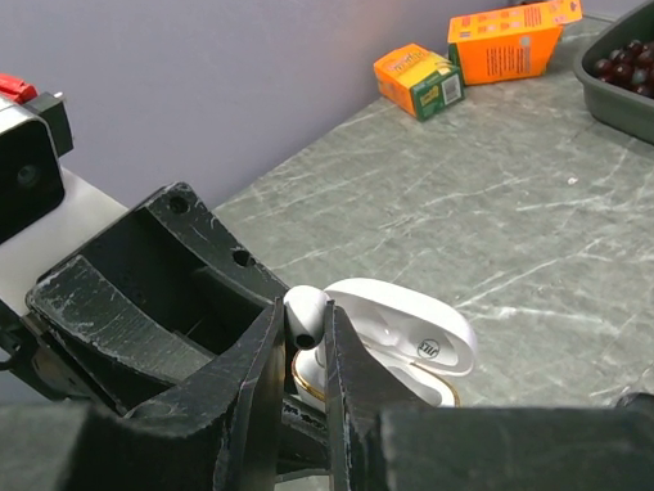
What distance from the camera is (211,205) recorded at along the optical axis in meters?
0.74

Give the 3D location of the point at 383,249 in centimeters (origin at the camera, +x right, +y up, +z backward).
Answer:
(6.2, -0.5, -55.8)

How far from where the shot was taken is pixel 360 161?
0.68 metres

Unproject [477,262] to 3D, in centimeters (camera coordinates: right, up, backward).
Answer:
(15.1, -1.8, -50.9)

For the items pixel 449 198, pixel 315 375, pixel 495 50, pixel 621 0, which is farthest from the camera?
pixel 621 0

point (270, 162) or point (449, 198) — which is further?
point (270, 162)

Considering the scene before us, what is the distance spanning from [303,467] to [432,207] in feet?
1.48

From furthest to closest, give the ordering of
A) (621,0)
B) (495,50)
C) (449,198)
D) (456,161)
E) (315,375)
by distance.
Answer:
(621,0), (495,50), (456,161), (449,198), (315,375)

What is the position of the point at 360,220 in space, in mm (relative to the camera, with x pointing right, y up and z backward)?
(39, 29, -600)

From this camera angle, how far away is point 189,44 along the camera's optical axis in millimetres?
619

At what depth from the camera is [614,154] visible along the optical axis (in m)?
0.55

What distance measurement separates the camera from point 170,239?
19.2 centimetres

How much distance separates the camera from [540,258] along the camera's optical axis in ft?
1.60

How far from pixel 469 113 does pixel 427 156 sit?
3.68 inches

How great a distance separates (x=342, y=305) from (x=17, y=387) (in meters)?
0.58

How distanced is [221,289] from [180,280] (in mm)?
21

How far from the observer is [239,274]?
19.0 cm

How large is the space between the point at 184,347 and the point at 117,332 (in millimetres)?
22

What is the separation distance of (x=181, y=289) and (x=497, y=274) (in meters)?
0.37

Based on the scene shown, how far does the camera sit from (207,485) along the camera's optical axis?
0.06 m

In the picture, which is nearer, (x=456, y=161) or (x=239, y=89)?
(x=456, y=161)

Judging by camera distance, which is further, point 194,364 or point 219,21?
point 219,21

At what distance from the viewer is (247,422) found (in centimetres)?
8.9
